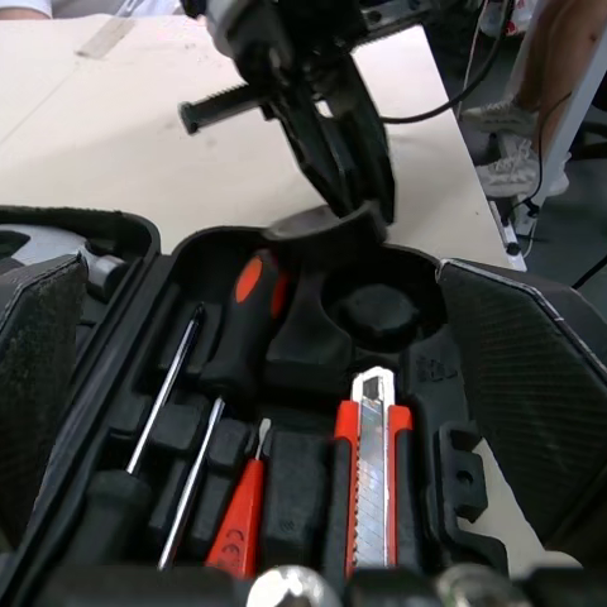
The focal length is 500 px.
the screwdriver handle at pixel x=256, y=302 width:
2.1 centimetres.
